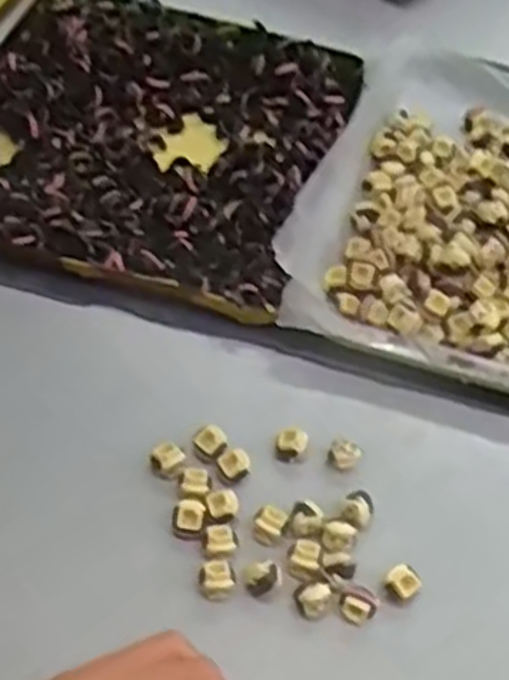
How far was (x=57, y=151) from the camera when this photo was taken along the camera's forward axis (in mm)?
550

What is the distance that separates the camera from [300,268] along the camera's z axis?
480 mm

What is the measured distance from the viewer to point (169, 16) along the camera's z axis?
0.602m

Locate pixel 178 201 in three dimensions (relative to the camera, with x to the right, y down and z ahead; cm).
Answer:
(-4.5, -7.7, 51.9)

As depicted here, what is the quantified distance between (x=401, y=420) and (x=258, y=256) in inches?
4.79

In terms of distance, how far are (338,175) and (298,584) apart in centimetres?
24.9

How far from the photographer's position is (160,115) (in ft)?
1.898

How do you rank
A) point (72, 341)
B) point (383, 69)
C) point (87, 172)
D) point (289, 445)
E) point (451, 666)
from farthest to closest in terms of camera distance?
point (383, 69)
point (87, 172)
point (72, 341)
point (289, 445)
point (451, 666)

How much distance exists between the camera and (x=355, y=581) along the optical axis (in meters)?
0.396

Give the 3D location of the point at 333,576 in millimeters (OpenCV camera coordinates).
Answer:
(36, 107, 393)

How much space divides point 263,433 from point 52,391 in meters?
0.122

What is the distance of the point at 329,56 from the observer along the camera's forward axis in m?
0.610

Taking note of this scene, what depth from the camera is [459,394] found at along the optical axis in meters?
0.469

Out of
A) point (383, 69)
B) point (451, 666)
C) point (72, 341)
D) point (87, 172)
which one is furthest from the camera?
point (383, 69)

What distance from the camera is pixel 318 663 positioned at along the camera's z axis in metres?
0.379

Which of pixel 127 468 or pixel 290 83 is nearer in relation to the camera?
pixel 127 468

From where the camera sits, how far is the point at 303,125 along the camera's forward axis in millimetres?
576

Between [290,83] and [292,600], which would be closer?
[292,600]

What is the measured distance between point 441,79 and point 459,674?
38.7 cm

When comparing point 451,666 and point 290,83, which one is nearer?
point 451,666

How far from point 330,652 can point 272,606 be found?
3.3cm

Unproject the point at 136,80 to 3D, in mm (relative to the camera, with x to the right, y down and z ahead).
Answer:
(-77, -162, 586)

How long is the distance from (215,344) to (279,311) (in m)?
0.039
